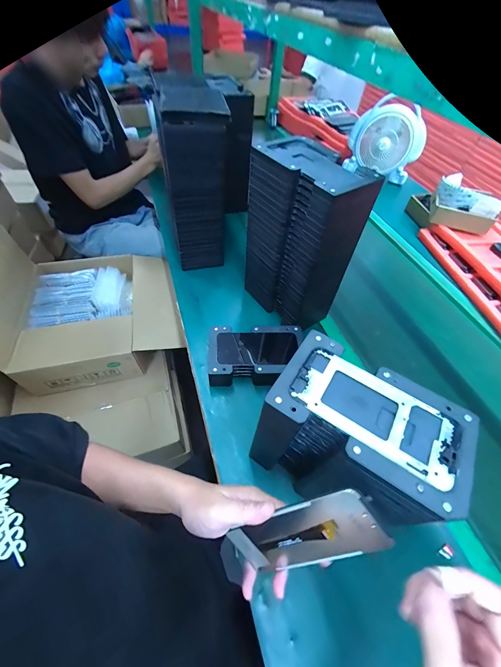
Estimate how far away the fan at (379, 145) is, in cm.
108.6
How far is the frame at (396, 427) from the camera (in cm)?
27.2
